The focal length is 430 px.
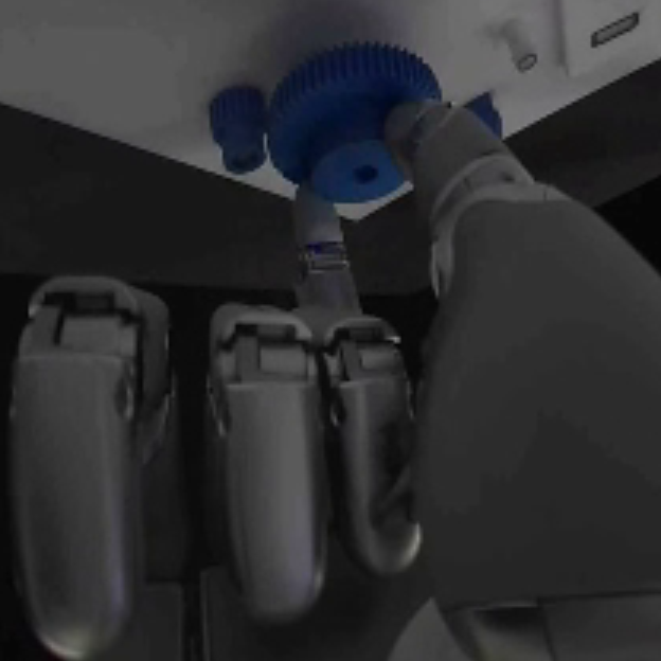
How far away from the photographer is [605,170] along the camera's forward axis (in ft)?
1.213

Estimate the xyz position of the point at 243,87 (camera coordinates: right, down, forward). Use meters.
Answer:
(-0.034, -0.069, 0.143)

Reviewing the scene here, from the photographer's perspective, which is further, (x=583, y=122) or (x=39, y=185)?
(x=583, y=122)

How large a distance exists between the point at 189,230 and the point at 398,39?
15.4 cm

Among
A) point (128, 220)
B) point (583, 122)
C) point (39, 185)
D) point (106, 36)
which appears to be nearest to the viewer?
point (106, 36)

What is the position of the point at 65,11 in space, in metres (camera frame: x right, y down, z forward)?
(-0.075, -0.064, 0.092)

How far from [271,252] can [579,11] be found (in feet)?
0.795

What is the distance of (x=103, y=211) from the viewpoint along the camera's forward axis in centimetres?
19.5

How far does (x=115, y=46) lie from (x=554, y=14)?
164 millimetres

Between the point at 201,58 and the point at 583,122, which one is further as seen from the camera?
the point at 583,122

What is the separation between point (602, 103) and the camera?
9.01 inches

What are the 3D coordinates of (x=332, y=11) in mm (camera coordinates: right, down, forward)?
(-2, -82, 122)

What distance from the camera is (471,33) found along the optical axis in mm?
144

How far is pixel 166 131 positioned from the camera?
15.4 centimetres

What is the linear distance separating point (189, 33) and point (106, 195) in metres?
0.095

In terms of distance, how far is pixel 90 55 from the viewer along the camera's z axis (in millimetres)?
109

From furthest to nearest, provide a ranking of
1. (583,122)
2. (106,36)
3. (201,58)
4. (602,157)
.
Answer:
1. (602,157)
2. (583,122)
3. (201,58)
4. (106,36)

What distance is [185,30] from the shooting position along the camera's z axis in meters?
0.113

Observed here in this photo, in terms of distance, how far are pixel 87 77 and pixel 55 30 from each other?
0.066 ft

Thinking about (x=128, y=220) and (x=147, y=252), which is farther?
(x=147, y=252)

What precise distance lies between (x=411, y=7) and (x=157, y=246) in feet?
0.617

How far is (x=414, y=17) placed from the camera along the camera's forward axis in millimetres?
132

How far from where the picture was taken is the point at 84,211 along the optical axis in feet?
0.621
